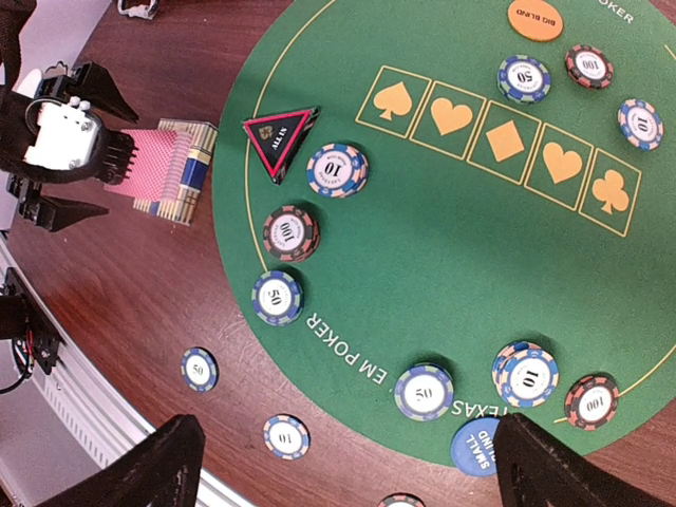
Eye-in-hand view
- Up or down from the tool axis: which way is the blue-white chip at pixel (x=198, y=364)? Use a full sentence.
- In gripper coordinates, the vertical direction toward the blue-white chip at pixel (x=198, y=364) is down.
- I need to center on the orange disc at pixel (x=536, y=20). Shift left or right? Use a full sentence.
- The orange disc at pixel (x=536, y=20) is positioned to the gripper's right.
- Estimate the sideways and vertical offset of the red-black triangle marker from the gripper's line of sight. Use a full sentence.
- The horizontal and vertical correction to target the red-black triangle marker is 54 mm to the left and 61 mm up.
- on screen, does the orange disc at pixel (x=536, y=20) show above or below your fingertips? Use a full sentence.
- The orange disc at pixel (x=536, y=20) appears above the fingertips in the picture.
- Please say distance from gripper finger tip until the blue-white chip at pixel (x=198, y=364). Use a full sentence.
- Measured at the fingertips, my distance to the blue-white chip at pixel (x=198, y=364) is 236 mm.
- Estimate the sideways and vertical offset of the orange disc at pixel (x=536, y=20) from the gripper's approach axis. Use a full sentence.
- The in-plane displacement from the gripper axis to the orange disc at pixel (x=536, y=20) amounts to 161 mm to the right and 173 mm up.
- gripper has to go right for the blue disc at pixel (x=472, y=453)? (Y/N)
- Y.
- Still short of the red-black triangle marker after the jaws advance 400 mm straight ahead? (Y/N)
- N.
